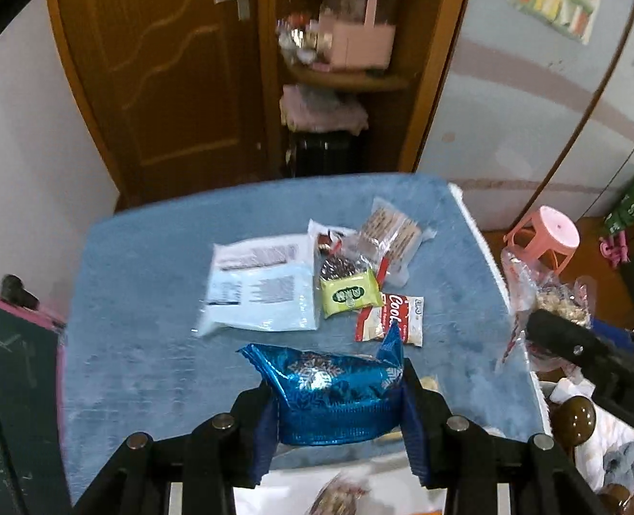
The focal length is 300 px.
1. In terms of distance from the camera, by what margin does the spot at [117, 189] exceed the spot at [147, 277]?
36.2 inches
2. Next, the distance between the spot at [560, 273] and the spot at [237, 235].
63.5 inches
3. camera to the spot at [130, 345] distance pls
13.1 inches
4. Measure how much further back the spot at [476, 166] is relative to the spot at [237, 235].
19.4 inches
